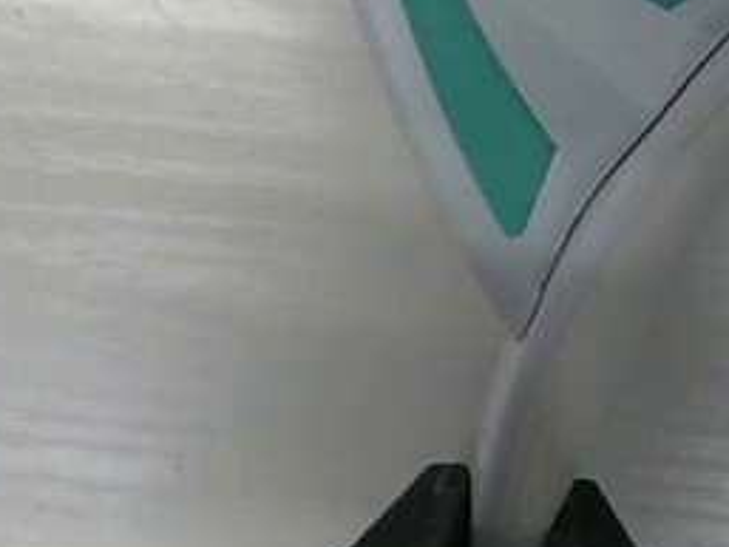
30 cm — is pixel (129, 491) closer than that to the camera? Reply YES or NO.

YES

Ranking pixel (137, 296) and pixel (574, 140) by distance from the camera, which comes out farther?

pixel (137, 296)

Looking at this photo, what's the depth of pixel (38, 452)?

15.7 cm

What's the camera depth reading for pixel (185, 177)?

14.7 cm

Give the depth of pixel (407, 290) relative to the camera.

14.9 cm

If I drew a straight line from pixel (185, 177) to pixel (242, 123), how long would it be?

1.0 cm

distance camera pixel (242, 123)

14.5 cm

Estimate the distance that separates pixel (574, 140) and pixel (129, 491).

8.3 cm

